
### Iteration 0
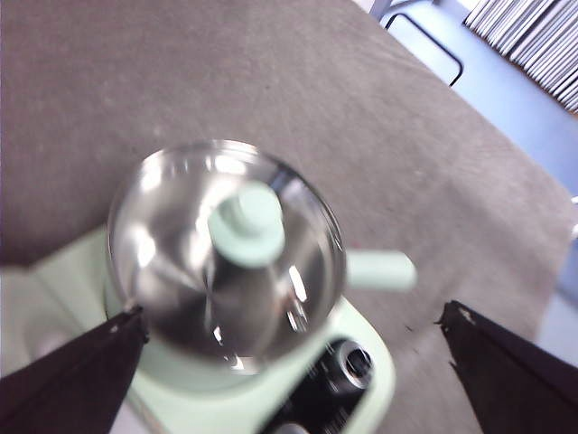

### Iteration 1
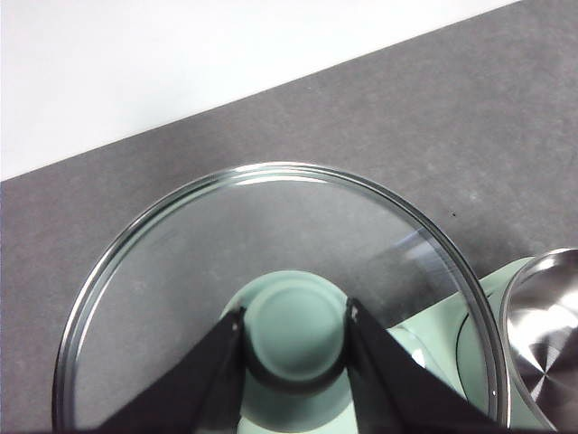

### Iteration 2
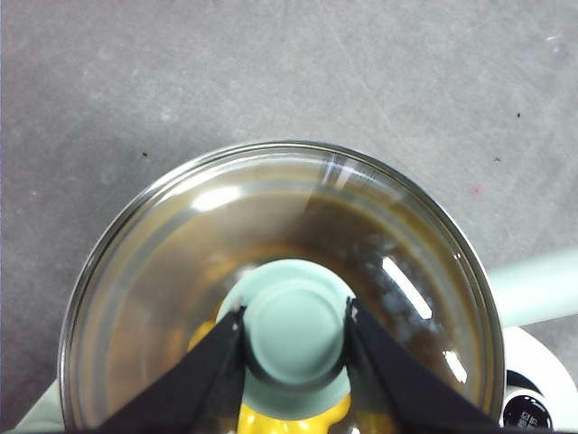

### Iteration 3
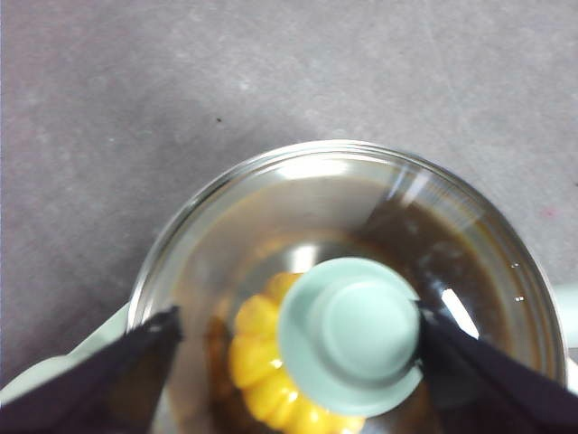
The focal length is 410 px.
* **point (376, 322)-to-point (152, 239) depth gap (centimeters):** 19.2
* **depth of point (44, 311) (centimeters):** 29.0
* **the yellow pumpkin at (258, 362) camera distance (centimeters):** 17.7
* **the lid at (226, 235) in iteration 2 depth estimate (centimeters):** 16.6
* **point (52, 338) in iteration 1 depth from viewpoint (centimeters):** 41.2
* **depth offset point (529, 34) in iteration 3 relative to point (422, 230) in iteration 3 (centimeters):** 18.7
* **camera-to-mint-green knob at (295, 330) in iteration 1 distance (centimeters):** 10.6
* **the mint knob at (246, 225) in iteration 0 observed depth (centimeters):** 23.8
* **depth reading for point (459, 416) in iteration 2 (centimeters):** 6.9
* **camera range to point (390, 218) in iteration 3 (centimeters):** 18.7
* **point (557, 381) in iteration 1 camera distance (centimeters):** 35.5
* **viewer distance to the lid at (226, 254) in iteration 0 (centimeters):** 24.6
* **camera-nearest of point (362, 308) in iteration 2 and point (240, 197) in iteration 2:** point (362, 308) in iteration 2
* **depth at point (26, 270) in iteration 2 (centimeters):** 29.6
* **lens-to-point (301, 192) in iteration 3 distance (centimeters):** 18.0
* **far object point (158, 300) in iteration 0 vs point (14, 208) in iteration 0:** point (14, 208) in iteration 0
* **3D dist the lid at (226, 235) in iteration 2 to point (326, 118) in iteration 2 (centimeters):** 21.6
